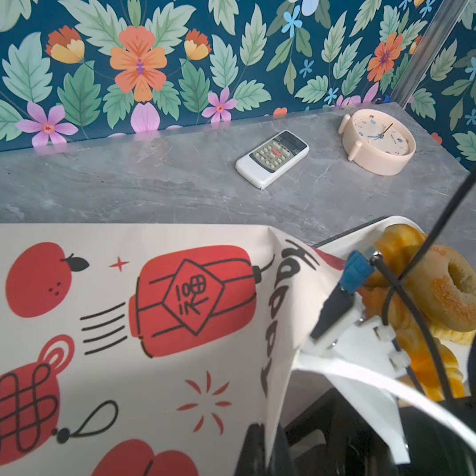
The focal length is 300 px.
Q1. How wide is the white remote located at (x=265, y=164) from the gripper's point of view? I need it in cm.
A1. Around 5.6 cm.

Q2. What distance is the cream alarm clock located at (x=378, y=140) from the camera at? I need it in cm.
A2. Around 51.6 cm.

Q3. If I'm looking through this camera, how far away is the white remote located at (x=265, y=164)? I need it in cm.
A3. Around 43.4 cm.

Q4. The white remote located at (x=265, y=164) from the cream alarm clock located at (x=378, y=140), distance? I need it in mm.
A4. Around 223 mm.

